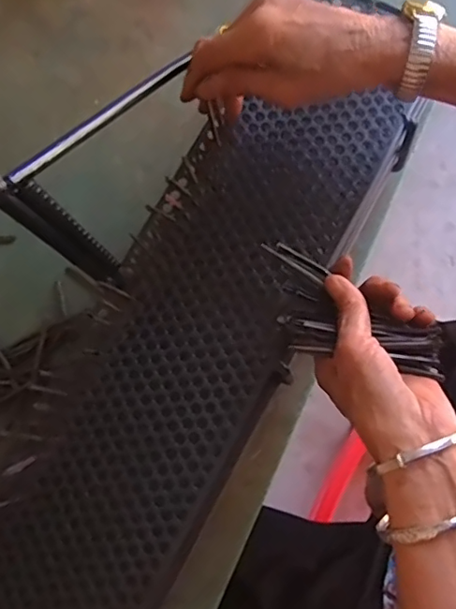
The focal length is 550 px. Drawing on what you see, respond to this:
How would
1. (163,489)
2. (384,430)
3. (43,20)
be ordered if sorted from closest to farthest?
(384,430)
(163,489)
(43,20)

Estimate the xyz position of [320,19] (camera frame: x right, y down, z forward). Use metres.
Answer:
(0.057, -0.175, 0.332)

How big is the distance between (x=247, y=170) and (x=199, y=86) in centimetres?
7.8

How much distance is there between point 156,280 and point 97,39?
12.34 inches

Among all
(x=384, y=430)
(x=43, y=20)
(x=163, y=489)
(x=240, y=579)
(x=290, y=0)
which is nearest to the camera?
(x=384, y=430)

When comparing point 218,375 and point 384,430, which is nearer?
point 384,430

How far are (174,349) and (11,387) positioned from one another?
171 mm

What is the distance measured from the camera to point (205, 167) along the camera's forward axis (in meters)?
0.437

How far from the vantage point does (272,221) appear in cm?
42.0

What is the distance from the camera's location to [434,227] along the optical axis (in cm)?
113.1

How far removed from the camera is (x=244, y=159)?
0.435 metres

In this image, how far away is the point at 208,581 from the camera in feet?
1.497

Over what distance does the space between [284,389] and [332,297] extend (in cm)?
12.7

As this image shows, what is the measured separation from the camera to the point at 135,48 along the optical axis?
577 millimetres

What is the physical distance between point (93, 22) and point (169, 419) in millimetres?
432

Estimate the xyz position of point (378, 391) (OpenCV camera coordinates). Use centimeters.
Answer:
(8.7, 5.0, 30.9)

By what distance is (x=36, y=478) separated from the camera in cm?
39.9

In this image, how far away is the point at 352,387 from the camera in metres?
0.323

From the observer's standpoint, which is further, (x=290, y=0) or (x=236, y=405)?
(x=236, y=405)

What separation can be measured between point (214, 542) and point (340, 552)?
0.393 ft

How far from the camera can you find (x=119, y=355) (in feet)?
1.357

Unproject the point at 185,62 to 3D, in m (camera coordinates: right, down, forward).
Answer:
(-0.028, -0.164, 0.374)

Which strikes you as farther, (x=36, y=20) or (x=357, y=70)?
(x=36, y=20)
